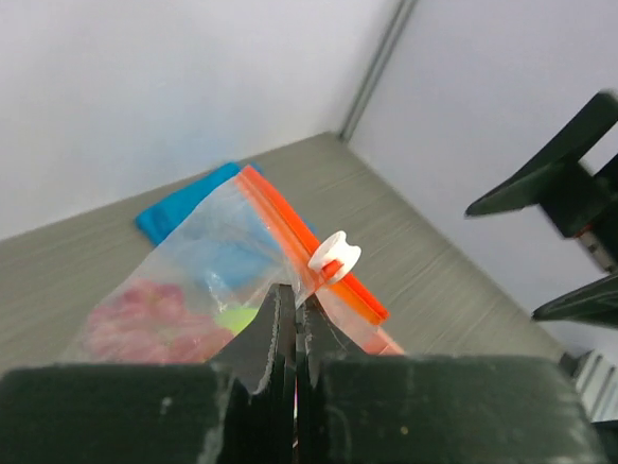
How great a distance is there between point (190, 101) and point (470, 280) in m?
0.635

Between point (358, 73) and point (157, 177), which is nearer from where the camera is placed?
point (157, 177)

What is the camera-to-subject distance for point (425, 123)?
0.919m

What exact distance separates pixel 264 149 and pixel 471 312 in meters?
0.538

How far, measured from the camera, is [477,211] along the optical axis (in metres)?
0.325

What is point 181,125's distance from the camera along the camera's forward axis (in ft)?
2.269

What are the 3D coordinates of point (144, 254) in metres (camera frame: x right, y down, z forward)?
(-0.262, 0.036, 0.657)

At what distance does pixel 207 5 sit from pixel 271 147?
370 mm

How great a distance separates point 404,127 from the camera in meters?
0.960

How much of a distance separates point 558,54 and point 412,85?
0.280 metres

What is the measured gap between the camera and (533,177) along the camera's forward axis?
1.023ft

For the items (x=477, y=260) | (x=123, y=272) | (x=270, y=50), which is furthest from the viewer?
(x=477, y=260)

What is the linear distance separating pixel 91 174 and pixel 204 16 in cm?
28.7

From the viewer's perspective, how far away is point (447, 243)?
908 mm

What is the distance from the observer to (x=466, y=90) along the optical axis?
83.5 centimetres

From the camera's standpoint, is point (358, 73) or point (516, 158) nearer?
point (516, 158)

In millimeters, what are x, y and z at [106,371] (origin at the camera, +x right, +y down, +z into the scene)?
(-17, 11, 33)

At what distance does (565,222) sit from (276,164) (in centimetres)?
64.6

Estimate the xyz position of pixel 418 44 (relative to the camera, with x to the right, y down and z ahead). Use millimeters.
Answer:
(225, -386, 865)

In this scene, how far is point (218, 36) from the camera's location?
2.033ft

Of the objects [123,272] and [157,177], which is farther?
[157,177]

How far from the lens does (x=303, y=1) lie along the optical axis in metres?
0.686

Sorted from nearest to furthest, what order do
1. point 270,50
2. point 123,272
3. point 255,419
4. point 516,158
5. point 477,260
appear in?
1. point 255,419
2. point 123,272
3. point 270,50
4. point 516,158
5. point 477,260
